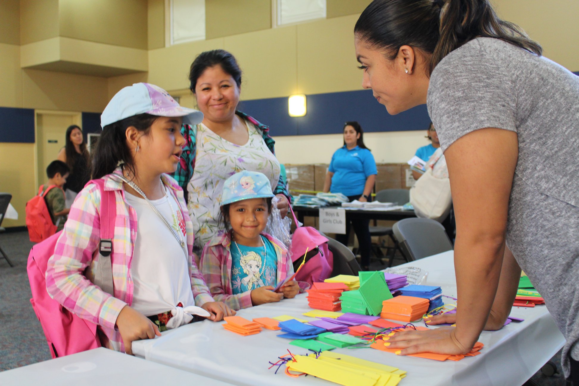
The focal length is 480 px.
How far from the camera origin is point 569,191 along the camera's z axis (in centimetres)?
87

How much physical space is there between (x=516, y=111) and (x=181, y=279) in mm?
1149

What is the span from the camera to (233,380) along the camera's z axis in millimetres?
1043

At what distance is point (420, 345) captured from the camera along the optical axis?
3.65 ft

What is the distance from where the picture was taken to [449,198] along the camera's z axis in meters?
4.27

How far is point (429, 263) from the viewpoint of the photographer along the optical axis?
2400 mm

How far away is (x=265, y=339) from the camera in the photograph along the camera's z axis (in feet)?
4.16

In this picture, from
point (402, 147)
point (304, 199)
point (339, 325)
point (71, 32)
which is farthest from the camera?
point (71, 32)

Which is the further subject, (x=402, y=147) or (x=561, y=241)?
(x=402, y=147)

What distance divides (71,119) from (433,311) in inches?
425

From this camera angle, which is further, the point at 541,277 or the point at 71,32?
the point at 71,32

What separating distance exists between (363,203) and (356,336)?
402 centimetres

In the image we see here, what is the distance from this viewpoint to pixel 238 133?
7.98 ft

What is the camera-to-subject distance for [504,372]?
3.88ft

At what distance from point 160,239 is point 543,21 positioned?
6.39 meters

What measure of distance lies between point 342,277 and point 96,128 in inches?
403

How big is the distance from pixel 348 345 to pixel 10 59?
34.8ft

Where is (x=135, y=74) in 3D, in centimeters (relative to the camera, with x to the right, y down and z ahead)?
(-330, -252, 1031)

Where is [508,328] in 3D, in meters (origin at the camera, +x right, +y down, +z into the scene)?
(0.61, 0.38, 1.34)

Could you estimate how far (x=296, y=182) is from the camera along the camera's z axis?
26.4 ft

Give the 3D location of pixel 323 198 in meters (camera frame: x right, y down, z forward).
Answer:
(0.39, 0.06, 5.41)

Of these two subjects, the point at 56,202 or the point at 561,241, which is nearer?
the point at 561,241

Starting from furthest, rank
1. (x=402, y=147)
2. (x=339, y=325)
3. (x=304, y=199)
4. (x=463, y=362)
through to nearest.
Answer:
(x=402, y=147) → (x=304, y=199) → (x=339, y=325) → (x=463, y=362)
